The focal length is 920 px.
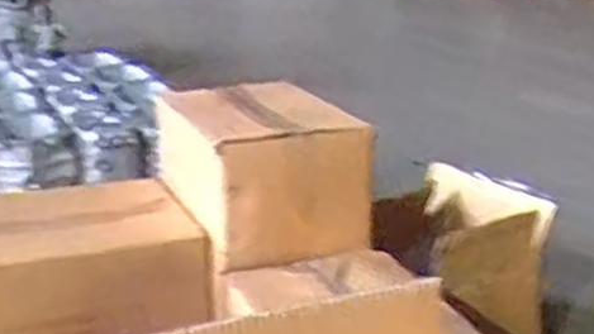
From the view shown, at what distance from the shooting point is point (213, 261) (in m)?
1.117

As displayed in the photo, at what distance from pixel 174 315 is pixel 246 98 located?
354 mm

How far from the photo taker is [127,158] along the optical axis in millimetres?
1909

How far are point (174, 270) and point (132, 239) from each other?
0.213 feet

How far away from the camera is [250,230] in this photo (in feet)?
3.636

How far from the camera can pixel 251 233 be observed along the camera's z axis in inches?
43.63

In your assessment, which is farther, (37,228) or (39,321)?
(37,228)

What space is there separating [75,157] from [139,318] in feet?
2.833

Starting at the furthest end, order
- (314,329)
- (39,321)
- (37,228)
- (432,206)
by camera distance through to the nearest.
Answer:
(432,206) > (37,228) > (39,321) > (314,329)

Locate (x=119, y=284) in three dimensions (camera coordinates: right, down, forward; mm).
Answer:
(-211, 140, 1085)

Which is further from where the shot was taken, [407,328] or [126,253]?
[126,253]

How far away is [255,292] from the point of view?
3.602 feet

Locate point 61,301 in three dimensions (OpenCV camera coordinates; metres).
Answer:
(-0.277, 0.159, 1.068)

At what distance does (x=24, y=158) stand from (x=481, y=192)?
0.895 meters

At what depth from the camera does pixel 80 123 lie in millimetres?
1999

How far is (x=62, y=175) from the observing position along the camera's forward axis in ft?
6.029

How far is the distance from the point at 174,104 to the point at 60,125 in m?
0.822

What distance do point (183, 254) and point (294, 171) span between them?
168mm

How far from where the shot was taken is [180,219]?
1163 mm

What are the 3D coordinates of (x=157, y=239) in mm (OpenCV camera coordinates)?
(-172, 90, 1124)

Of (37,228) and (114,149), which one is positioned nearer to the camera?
(37,228)

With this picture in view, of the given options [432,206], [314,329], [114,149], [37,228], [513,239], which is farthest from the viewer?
[114,149]

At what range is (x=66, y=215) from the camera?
4.025 ft
